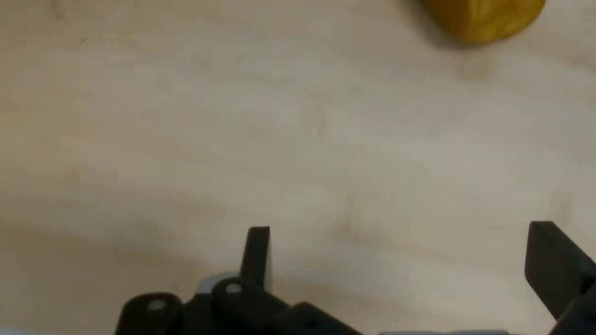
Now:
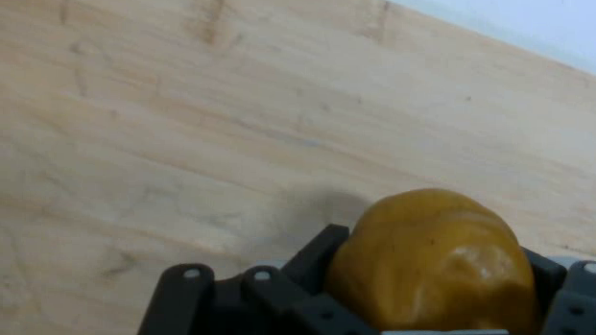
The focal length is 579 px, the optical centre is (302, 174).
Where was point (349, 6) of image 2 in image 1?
out of view
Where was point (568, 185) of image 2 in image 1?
out of view
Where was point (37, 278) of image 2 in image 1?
out of view
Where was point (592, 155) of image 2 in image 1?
out of view
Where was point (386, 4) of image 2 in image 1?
out of view
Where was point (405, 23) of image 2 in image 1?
out of view
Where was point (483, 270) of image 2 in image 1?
out of view
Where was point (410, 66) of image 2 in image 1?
out of view
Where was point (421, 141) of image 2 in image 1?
out of view
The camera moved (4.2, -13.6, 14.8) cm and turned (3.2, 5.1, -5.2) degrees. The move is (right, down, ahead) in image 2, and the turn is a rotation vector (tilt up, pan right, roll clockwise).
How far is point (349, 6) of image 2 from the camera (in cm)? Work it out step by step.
Match in image 1: out of view, so can't triangulate
Depth ≈ 23.7 cm
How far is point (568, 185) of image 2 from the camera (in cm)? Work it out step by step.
Match in image 1: out of view, so can't triangulate
Depth ≈ 23.4 cm
